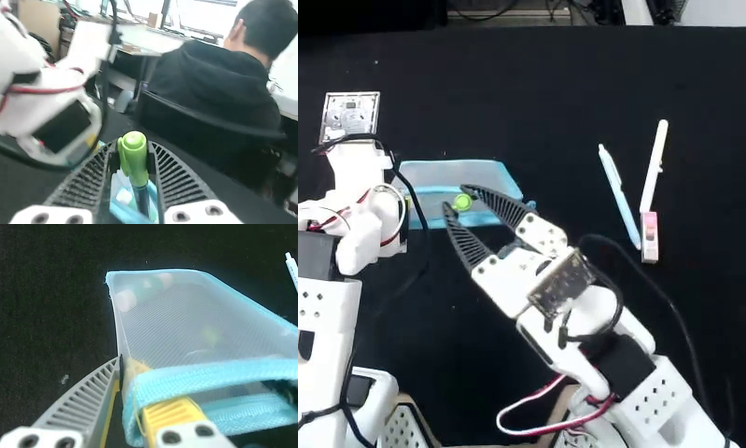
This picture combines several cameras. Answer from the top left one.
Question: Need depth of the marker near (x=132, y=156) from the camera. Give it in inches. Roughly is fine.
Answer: 5 in.

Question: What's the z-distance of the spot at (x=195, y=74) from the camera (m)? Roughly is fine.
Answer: 0.60 m.

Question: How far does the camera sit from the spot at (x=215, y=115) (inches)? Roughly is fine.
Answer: 24 in.

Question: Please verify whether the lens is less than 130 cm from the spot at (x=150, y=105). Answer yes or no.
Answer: Yes.

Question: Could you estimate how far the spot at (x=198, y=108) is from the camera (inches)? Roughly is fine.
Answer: 24 in.

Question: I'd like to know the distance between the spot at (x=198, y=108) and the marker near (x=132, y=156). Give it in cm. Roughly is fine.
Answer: 51 cm.

